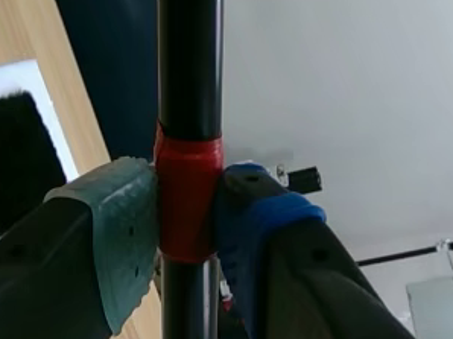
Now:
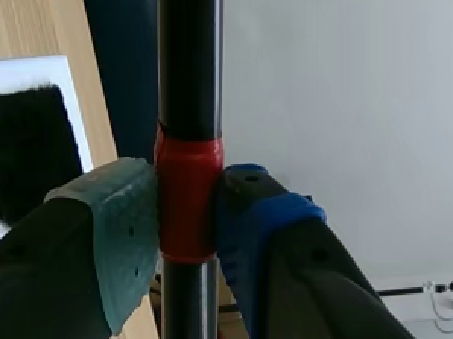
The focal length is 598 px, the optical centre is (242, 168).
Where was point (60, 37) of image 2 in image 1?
[33, 39]
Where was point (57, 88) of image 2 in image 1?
[28, 94]
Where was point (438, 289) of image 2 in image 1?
[451, 246]
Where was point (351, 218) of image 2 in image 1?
[360, 184]
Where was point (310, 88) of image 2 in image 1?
[304, 60]
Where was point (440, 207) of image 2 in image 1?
[447, 164]
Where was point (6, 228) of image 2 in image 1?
out of view
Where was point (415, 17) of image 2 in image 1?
out of view
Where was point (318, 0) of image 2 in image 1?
out of view
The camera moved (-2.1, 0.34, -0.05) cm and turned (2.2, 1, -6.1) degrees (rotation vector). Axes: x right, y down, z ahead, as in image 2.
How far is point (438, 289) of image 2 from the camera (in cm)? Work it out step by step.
Match in image 1: (451, 246)
Lens distortion: small
Corrected for the turn = (451, 246) rotated by (-2.2, -1, 6.1) degrees = (430, 290)
Shift in x = 430 - 438 = -8 px, too small to triangulate
Depth by eye: about 244.2 cm
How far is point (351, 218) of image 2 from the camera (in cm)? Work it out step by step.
Match in image 1: (360, 184)
Lens distortion: small
Corrected for the turn = (360, 184) rotated by (-2.2, -1, 6.1) degrees = (346, 219)
Shift in x = 346 - 351 = -5 px, too small to triangulate
Depth by eye: about 219.5 cm
